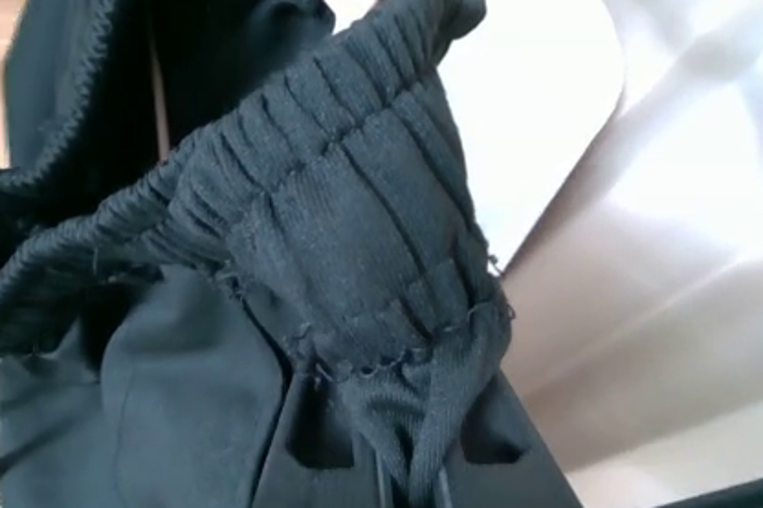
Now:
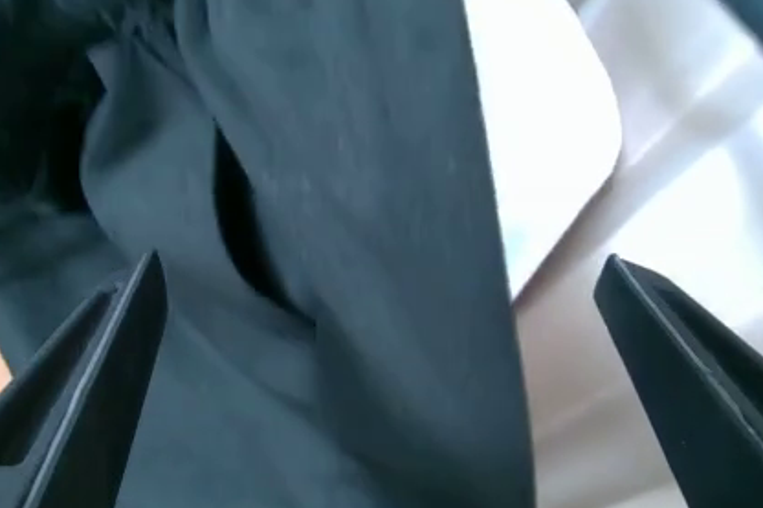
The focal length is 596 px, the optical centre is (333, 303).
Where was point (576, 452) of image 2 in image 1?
[582, 396]
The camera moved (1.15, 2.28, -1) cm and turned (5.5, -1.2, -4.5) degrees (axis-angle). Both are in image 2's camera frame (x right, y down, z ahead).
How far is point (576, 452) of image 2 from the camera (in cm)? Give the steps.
Match in image 1: (582, 396)
Lens distortion: small
With the camera's turn undone = (582, 396) rotated by (-5.5, 1.2, 4.5) degrees = (592, 477)
Disparity in y = 477 − 452 = 25 px
Pixels from centre = 477 − 303 = 174 px
Depth = (focal length × move down − pixels from centre × move ahead) ÷ disparity = (596 × 2.28 − 174 × (-1)) ÷ 25 = (1358.88 − (-174)) ÷ 25 = 1532.88 ÷ 25 = 61.3 cm
